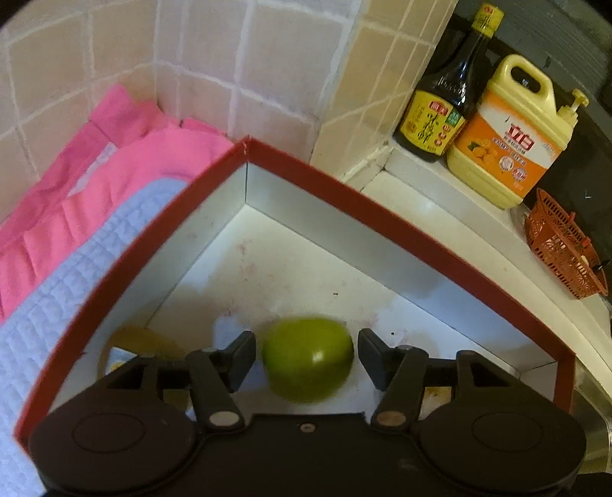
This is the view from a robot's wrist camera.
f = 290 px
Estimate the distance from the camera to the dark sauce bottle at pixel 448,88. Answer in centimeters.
Maybe 29.1 cm.
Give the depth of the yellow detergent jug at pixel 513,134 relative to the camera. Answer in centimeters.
About 28.3 cm.
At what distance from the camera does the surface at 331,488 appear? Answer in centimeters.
Its depth is about 4.0 cm.
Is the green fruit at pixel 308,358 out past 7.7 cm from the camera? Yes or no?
yes
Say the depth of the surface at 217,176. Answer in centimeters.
I'd estimate 15.5 cm.
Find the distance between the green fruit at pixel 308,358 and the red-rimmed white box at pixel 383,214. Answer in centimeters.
Roughly 9.1 cm in a straight line.
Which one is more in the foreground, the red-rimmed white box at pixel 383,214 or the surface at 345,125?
It's the red-rimmed white box at pixel 383,214.
